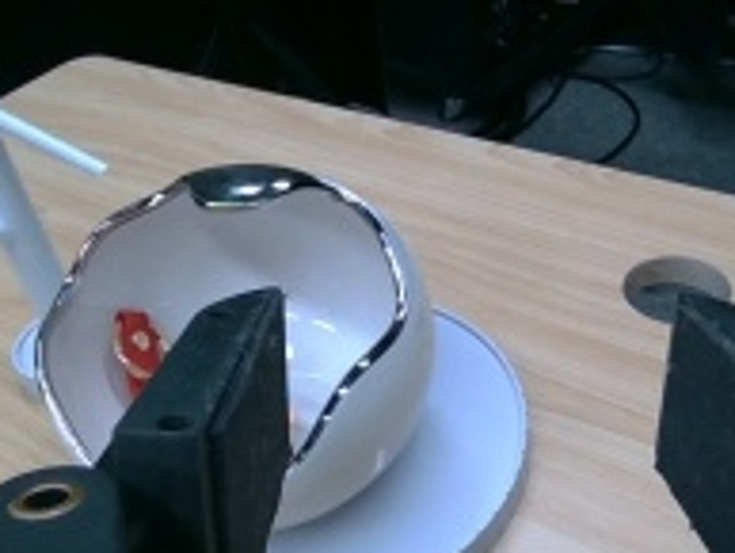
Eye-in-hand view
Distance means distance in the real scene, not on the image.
From point (363, 509) to point (32, 188) it is 36 centimeters.
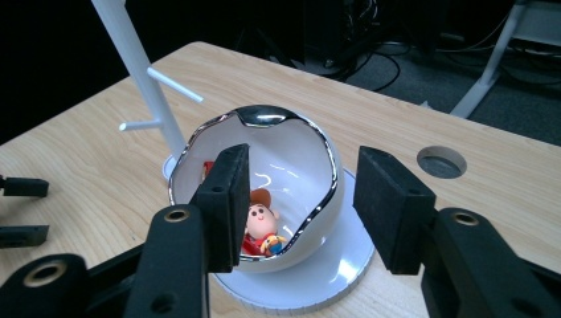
From point (331, 33) to point (49, 101) it is 123 centimeters.
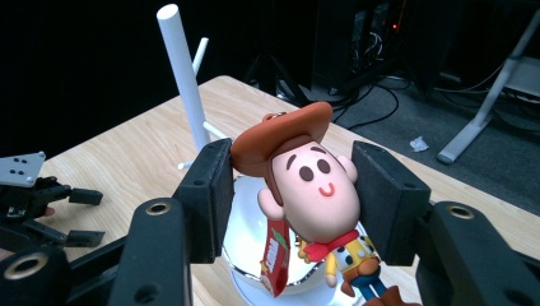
From the post at (181, 65) to point (248, 13) it is 123 centimeters.
